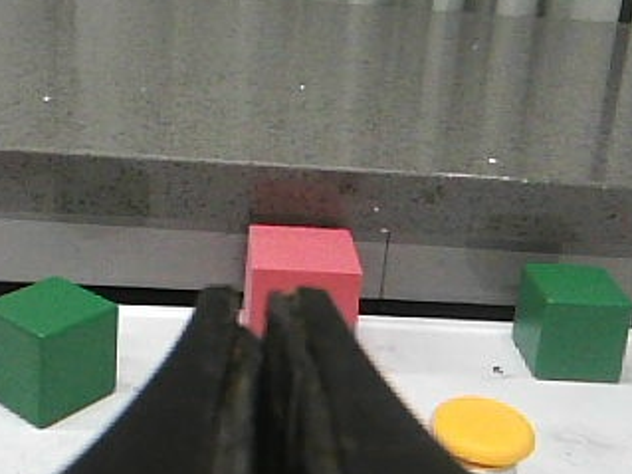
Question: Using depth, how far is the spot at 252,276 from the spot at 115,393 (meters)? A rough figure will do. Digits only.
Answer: 0.09

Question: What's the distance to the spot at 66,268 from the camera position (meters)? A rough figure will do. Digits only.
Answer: 0.59

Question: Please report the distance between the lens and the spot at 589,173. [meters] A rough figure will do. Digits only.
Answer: 0.60

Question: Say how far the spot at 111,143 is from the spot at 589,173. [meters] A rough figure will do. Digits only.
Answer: 0.29

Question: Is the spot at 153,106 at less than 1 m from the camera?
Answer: yes

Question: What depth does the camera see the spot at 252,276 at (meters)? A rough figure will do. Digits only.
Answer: 0.51

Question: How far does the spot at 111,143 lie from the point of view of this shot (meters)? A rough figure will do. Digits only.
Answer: 0.57

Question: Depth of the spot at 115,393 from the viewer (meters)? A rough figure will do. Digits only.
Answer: 0.50

